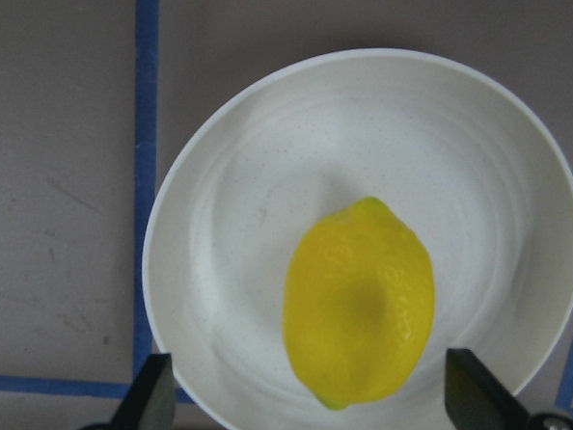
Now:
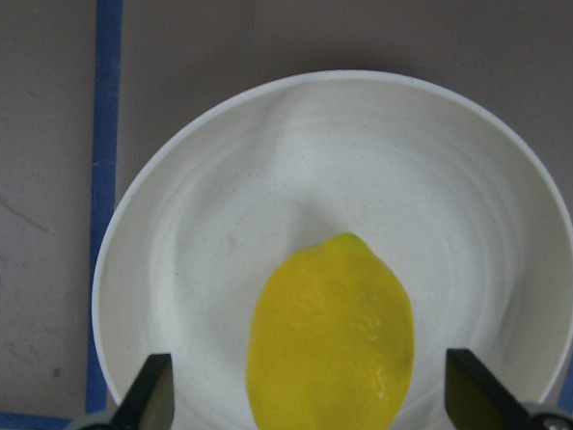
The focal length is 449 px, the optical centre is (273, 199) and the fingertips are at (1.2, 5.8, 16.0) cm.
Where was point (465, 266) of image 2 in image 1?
[478, 228]
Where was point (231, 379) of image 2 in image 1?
[264, 340]
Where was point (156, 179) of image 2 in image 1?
[197, 156]
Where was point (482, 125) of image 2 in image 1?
[490, 95]
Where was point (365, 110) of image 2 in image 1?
[381, 85]
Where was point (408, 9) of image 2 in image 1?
out of view
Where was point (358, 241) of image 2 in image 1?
[380, 204]
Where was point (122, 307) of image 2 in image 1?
[168, 274]
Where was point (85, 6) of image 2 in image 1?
[125, 2]
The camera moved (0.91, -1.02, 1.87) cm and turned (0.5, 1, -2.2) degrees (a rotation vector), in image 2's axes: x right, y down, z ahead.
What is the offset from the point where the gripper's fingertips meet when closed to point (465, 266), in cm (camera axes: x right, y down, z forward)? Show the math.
Same point in image 1: (478, 228)
Lens distortion: small
Without the rotation = (478, 228) rotated by (-0.5, -1, 2.2) degrees = (467, 239)
Parallax in y = 239 − 266 = -27 px
Pixels from centre = 239 − 199 = 40 px
Depth = (focal length × move down − pixels from centre × move ahead) ÷ parallax = (449 × (-1.02) − 40 × 1.87) ÷ (-27) = (-457.98 − 74.8) ÷ (-27) = -532.78 ÷ (-27) = 19.7 cm
Right of the camera = (x − centre x) × depth ÷ focal length = (465 − 273) × 19.7 ÷ 449 = 8.4 cm
Down from the camera = (y − centre y) × depth ÷ focal length = (266 − 199) × 19.7 ÷ 449 = 2.9 cm
Offset = (right, down, depth) − fingertips = (8.4, 2.9, 19.7) − (1.2, 5.8, 16.0) = (7.2, -2.9, 3.7) cm
Would the fingertips close on that exact spot? no
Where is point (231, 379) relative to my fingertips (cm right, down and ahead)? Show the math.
Same point in image 1: (264, 340)
Lens distortion: small
Without the rotation = (264, 340) rotated by (-0.5, -1, 2.2) degrees = (251, 344)
Parallax in y = 344 − 379 = -35 px
Pixels from centre = 344 − 199 = 145 px
Depth = (focal length × move down − pixels from centre × move ahead) ÷ parallax = (449 × (-1.02) − 145 × 1.87) ÷ (-35) = (-457.98 − 271.15) ÷ (-35) = -729.13 ÷ (-35) = 20.8 cm
Right of the camera = (x − centre x) × depth ÷ focal length = (231 − 273) × 20.8 ÷ 449 = -1.9 cm
Down from the camera = (y − centre y) × depth ÷ focal length = (379 − 199) × 20.8 ÷ 449 = 8.3 cm
Offset = (right, down, depth) − fingertips = (-1.9, 8.3, 20.8) − (1.2, 5.8, 16.0) = (-3.1, 2.5, 4.8) cm
Would the fingertips close on that exact spot? no
